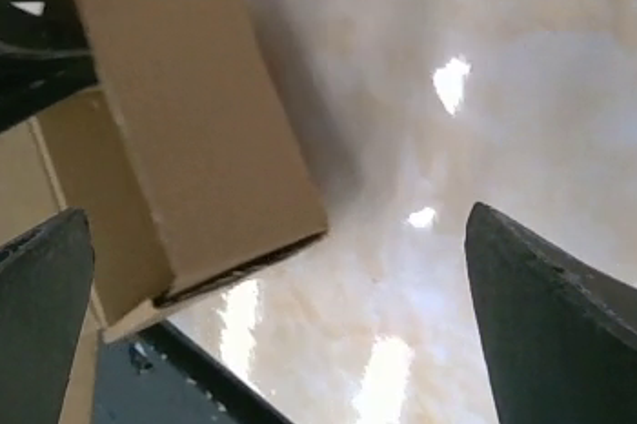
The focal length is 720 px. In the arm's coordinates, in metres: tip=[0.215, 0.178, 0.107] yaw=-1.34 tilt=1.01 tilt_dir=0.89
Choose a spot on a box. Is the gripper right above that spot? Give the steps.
Box: pixel (179, 155)
Where the gripper would land: (506, 160)
Error right in the image: about -0.073 m
Error up in the image: about 0.001 m
Image right, in the arm's axes = (cos(yaw), sin(yaw)) = (cos(-1.34), sin(-1.34)) = (0.229, -0.973)
Image up, in the arm's axes = (-sin(yaw), cos(yaw)) = (0.973, 0.229)
Move = error right * image right + error up * image up = -0.073 * (0.229, -0.973) + 0.001 * (0.973, 0.229) = (-0.016, 0.071) m
New position = tip + move = (0.215, 0.178) + (-0.016, 0.071) = (0.199, 0.249) m
Length of the move = sqrt((-0.016)^2 + 0.071^2) = 0.073 m
Lined up (within 0.02 m)? 0.073 >= 0.02, so no
